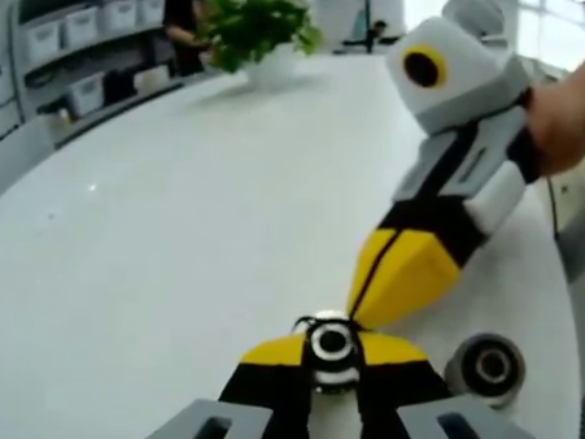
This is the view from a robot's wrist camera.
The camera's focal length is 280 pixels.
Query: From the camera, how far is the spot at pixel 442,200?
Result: Around 0.110 meters.
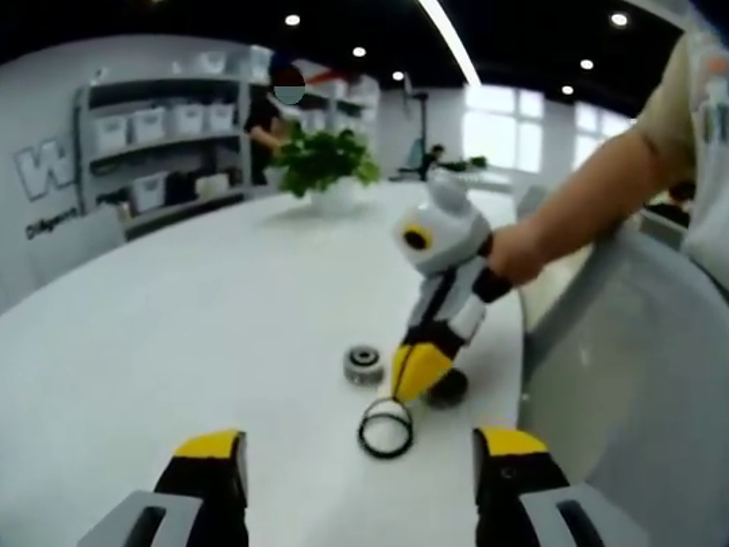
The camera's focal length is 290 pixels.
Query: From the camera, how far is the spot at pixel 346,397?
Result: Around 0.248 meters.
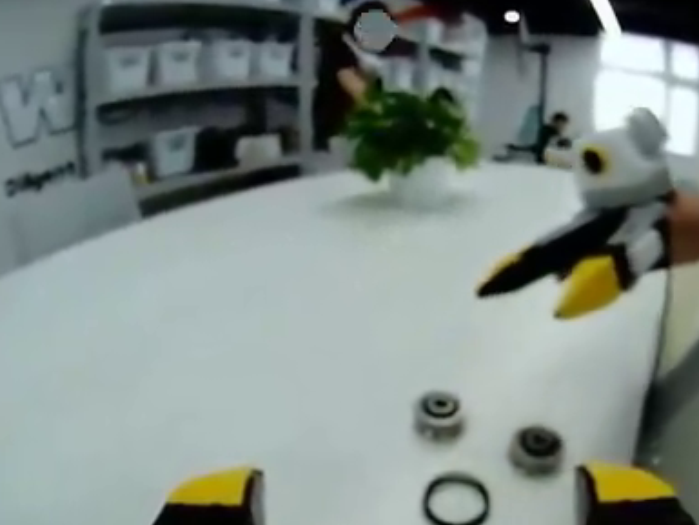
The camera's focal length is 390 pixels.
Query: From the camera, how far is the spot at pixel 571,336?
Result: Around 0.379 meters.
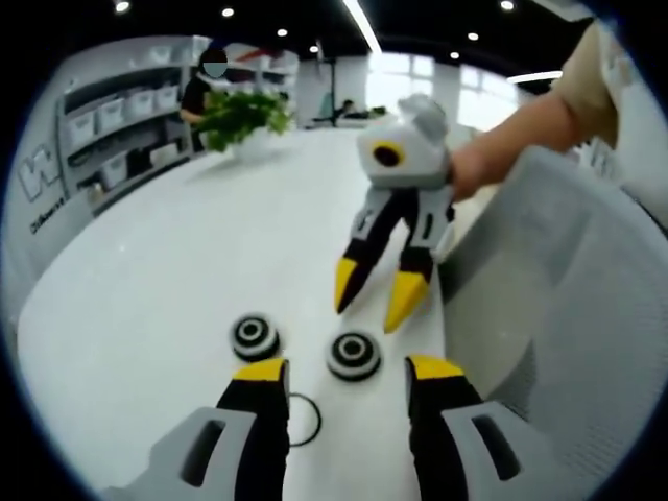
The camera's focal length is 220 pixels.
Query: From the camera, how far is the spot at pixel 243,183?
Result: Around 0.515 meters.
